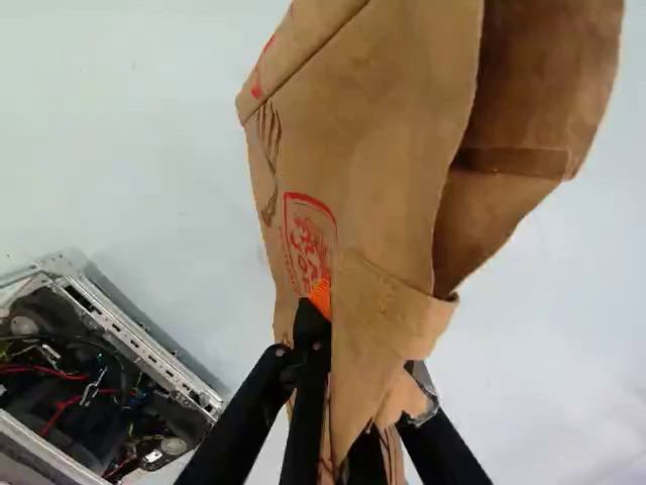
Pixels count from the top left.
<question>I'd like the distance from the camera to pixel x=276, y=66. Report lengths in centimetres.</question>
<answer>12.4</answer>
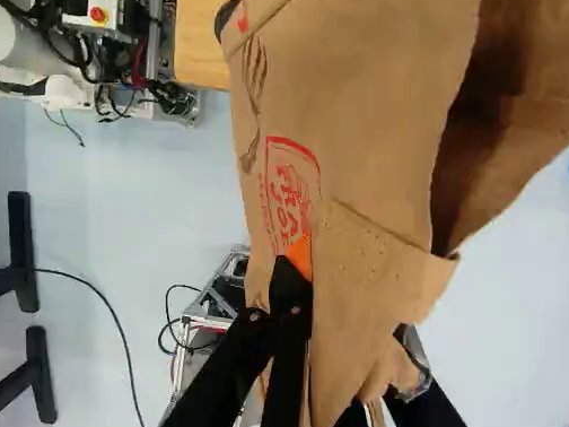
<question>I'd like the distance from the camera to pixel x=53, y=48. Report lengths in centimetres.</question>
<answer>65.7</answer>
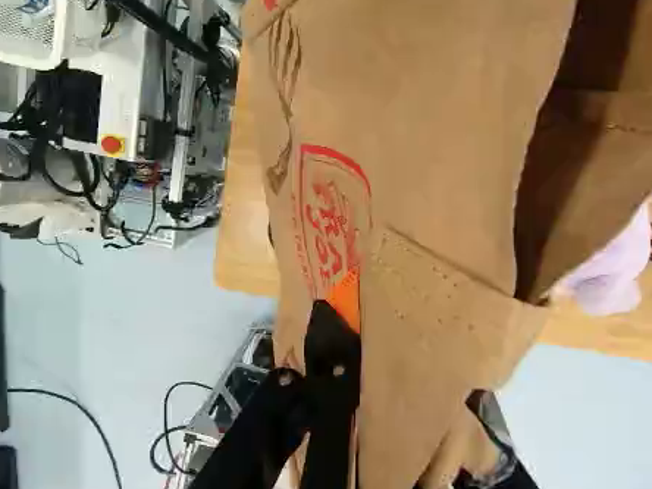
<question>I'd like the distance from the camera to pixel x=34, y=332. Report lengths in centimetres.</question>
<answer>140.7</answer>
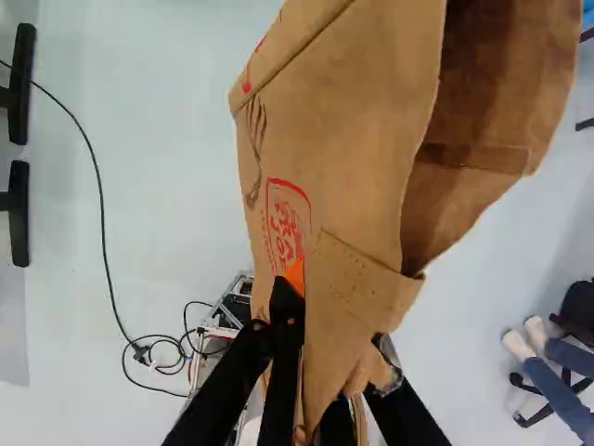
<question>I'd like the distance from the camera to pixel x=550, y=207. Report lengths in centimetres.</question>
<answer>122.2</answer>
